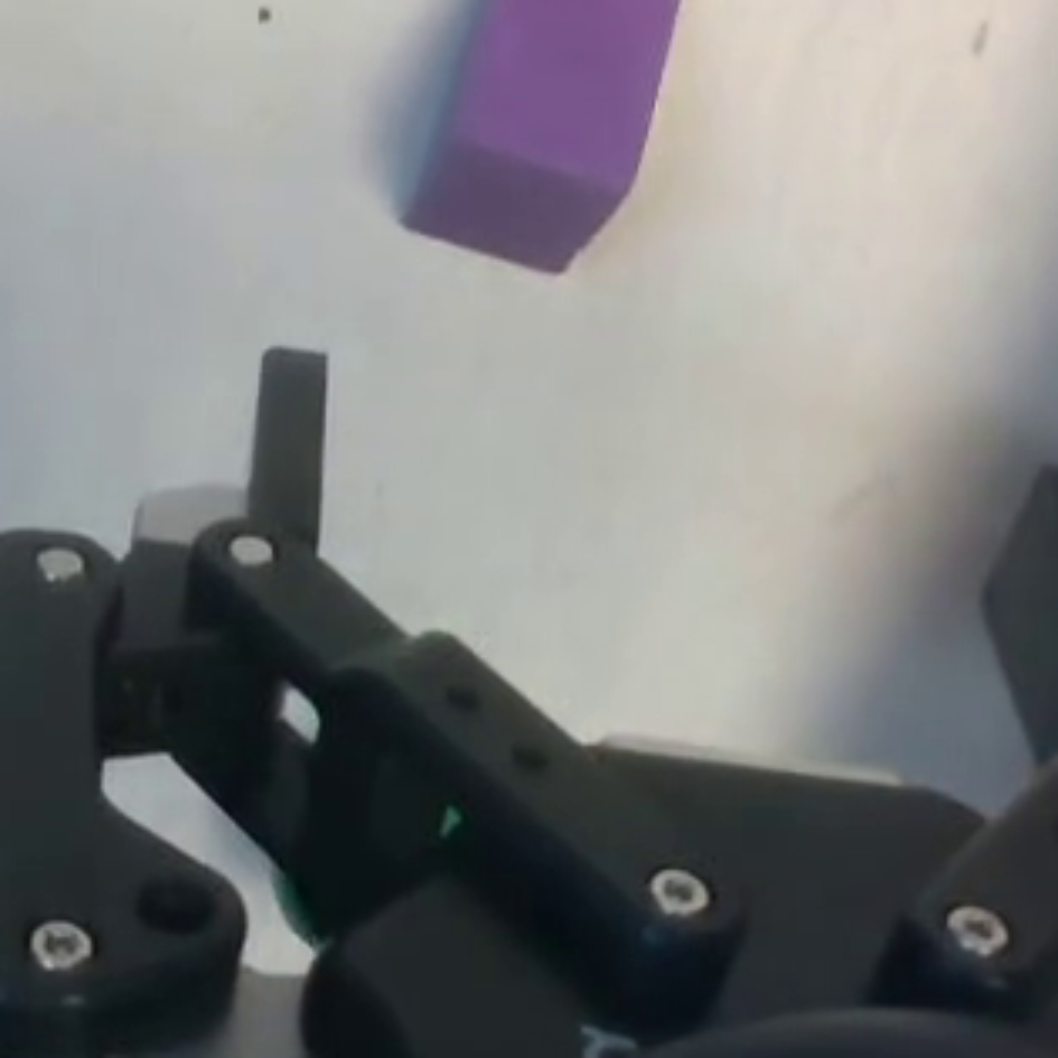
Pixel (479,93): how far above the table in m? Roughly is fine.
It's 0.03 m up.
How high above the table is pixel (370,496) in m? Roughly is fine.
It's 0.00 m up.
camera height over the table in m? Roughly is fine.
The camera is at 0.33 m.
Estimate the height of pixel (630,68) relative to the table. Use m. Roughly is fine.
Its height is 0.02 m.
